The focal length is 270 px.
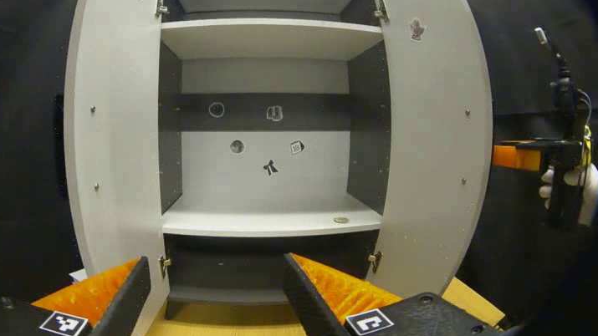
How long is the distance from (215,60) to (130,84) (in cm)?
39.7

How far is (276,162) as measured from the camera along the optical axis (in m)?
0.75

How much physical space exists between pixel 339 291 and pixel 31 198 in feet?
3.36

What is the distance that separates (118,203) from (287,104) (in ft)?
1.75

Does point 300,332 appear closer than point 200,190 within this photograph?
Yes

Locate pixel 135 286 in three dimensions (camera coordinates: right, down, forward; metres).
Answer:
(-0.079, 0.074, 0.110)

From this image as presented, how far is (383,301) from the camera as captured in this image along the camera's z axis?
0.337 feet

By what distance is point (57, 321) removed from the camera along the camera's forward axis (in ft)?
0.17

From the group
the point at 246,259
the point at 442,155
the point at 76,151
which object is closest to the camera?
the point at 76,151

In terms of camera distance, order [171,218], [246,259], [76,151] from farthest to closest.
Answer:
1. [246,259]
2. [171,218]
3. [76,151]

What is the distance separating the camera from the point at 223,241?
75.2 cm

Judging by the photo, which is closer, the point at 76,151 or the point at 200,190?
the point at 76,151

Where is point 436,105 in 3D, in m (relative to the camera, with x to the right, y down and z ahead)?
(0.218, -0.097, 0.367)

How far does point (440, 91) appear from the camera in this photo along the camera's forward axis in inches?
13.82

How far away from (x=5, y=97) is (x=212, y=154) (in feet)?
2.38

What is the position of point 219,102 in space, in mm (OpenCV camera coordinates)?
(-205, -197, 672)

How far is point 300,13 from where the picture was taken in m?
0.65

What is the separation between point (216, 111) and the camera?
0.68 m

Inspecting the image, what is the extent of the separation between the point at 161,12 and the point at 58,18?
2.332 ft

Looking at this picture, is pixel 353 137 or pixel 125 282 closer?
pixel 125 282

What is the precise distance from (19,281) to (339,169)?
1193 millimetres

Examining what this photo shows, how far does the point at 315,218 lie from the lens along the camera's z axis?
22.67 inches

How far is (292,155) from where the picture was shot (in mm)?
752
